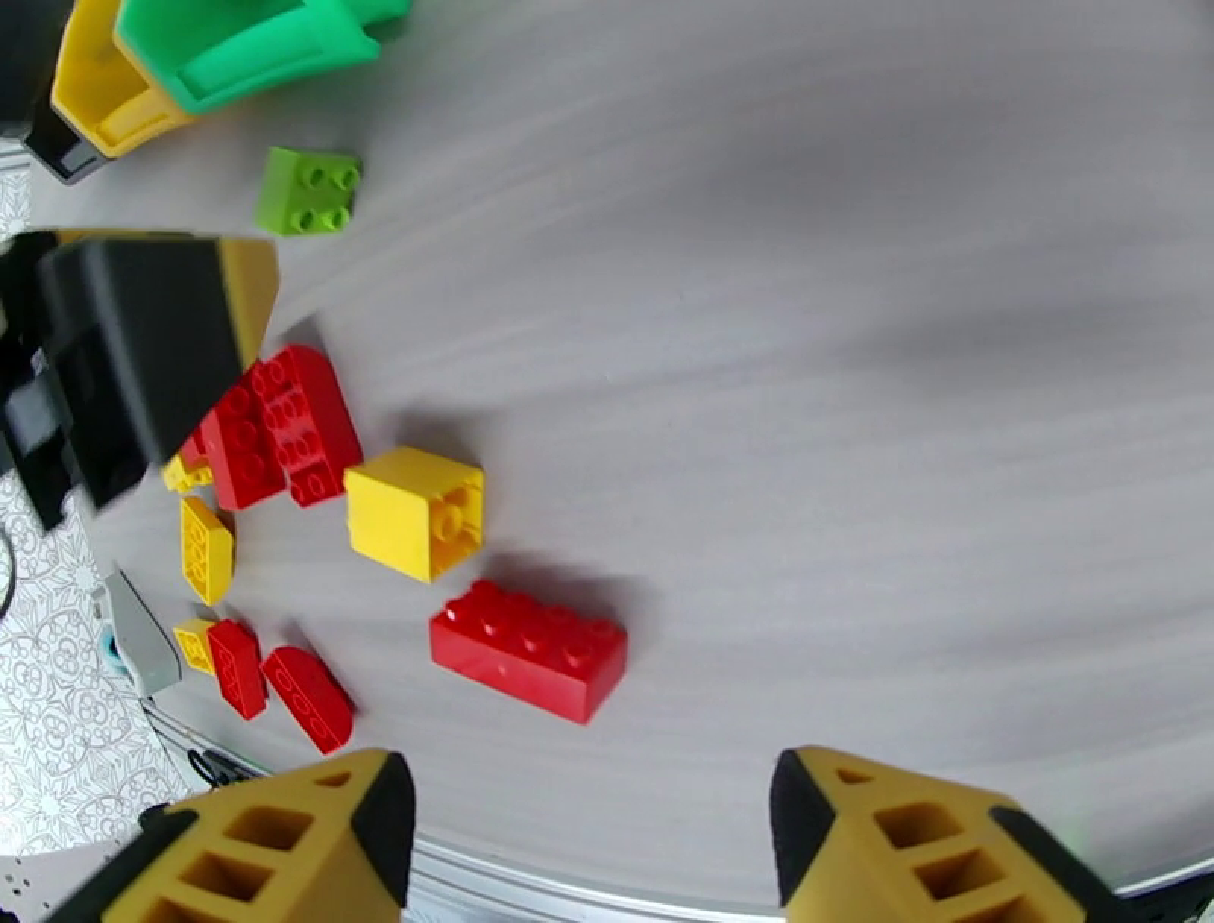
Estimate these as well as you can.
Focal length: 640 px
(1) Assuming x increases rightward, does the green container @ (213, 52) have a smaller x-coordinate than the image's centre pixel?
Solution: yes
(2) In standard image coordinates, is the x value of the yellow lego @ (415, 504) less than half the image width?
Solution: yes
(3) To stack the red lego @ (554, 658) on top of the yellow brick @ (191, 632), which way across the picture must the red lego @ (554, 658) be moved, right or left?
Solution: left
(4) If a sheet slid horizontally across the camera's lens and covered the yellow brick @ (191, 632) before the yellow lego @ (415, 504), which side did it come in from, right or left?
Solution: left
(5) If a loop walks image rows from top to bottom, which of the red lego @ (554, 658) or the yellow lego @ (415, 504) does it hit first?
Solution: the yellow lego
